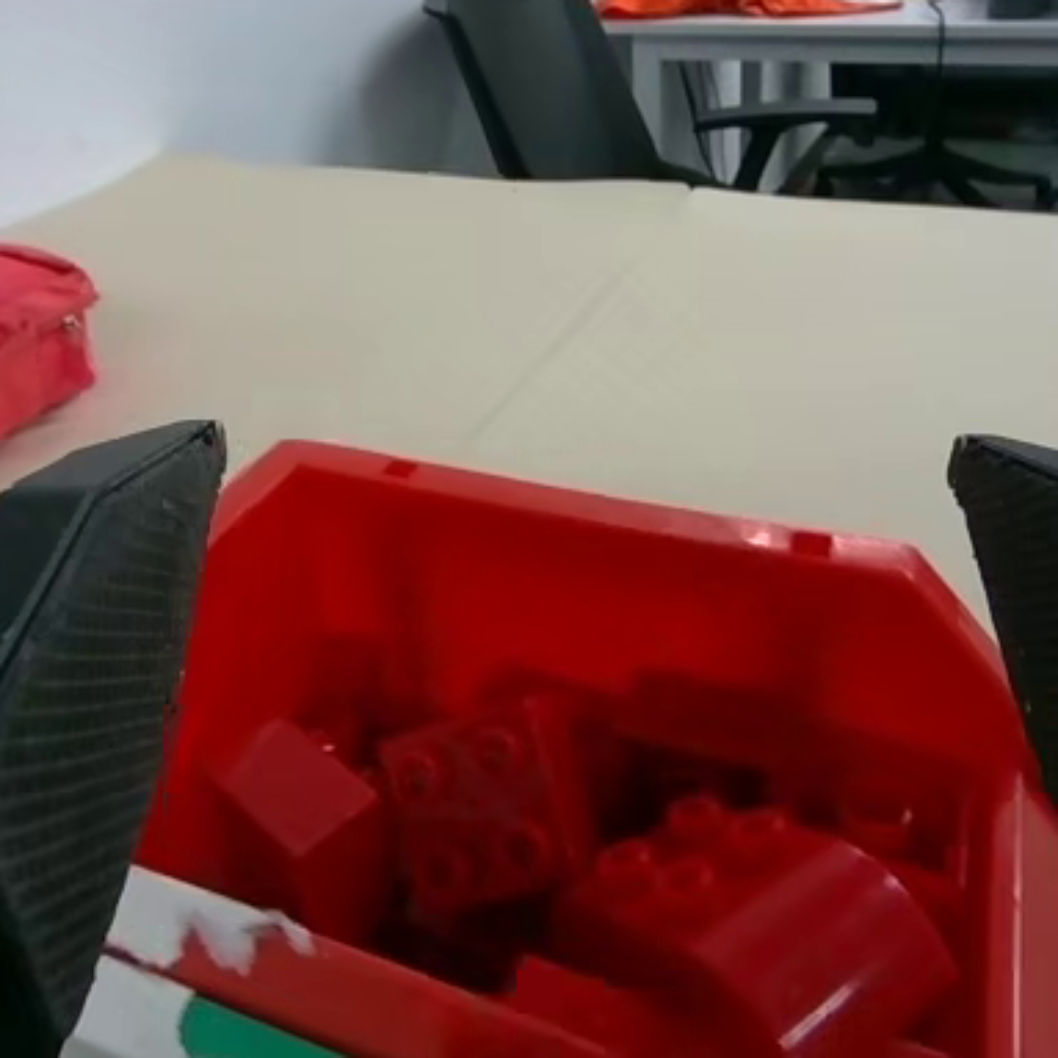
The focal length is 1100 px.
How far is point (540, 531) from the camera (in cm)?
22.4
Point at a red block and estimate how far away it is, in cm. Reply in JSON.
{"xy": [495, 821], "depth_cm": 19.6}
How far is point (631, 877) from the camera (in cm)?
18.3
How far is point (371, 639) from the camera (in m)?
0.249
